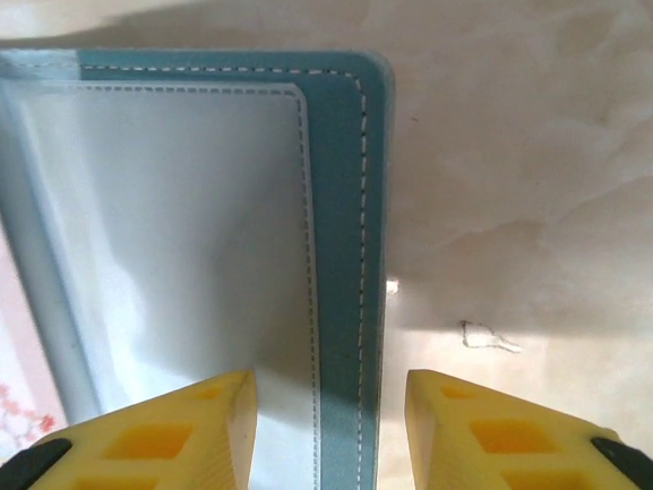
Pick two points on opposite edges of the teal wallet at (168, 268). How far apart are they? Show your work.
Actual size: about 8.1 cm
Edge pixels: (18, 267), (383, 271)
Size in the image = sqrt((383 - 18)^2 + (271 - 267)^2) = 365 px
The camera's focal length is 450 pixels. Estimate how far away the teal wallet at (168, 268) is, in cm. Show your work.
Distance = focal length * actual size / size in the image = 450 * 8.1 / 365 = 10.0 cm
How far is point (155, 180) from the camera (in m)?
0.090
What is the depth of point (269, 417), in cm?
11.2
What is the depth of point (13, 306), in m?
0.103
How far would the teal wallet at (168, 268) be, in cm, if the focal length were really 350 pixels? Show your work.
Distance = focal length * actual size / size in the image = 350 * 8.1 / 365 = 7.8 cm
